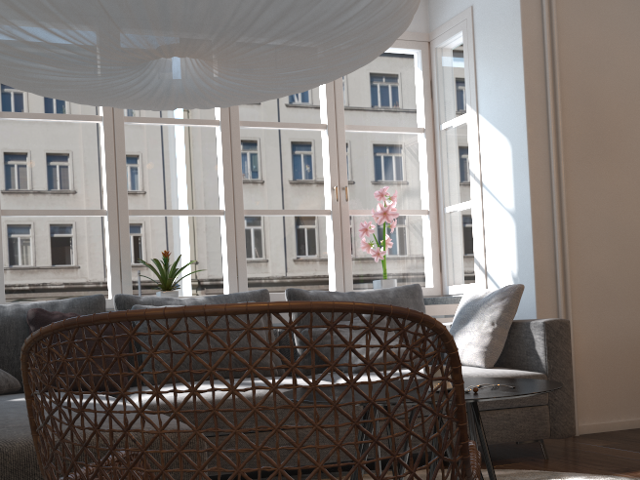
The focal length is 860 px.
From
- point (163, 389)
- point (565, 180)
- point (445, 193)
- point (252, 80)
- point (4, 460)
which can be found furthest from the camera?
point (445, 193)

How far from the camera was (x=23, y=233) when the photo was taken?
5742 centimetres

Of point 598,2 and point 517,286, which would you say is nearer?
point 517,286

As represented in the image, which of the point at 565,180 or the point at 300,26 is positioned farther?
the point at 565,180

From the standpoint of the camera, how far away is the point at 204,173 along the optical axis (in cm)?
5587

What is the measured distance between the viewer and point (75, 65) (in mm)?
2462

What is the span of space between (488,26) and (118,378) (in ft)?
9.73

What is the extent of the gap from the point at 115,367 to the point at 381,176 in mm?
51722

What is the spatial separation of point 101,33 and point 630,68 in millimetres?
3769

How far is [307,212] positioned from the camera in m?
5.32

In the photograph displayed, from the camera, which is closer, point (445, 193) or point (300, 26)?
point (300, 26)

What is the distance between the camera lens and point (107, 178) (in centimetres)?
484

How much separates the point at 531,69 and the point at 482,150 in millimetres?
559

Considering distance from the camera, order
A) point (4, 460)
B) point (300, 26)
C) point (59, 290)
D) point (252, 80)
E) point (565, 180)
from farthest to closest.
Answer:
point (59, 290) → point (565, 180) → point (252, 80) → point (300, 26) → point (4, 460)

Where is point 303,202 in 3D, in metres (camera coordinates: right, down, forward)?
(-1.04, -2.36, 55.35)

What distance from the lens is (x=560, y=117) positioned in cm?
489

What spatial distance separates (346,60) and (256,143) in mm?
53648

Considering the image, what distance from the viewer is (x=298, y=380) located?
386 centimetres

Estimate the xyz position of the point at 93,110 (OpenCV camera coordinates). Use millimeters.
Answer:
(-15257, -8658, 58293)

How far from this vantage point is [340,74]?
2891 mm

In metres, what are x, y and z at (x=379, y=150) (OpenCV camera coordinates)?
(3.69, -5.57, 55.35)

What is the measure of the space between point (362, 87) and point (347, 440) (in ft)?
175

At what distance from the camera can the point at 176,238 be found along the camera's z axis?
57.7m
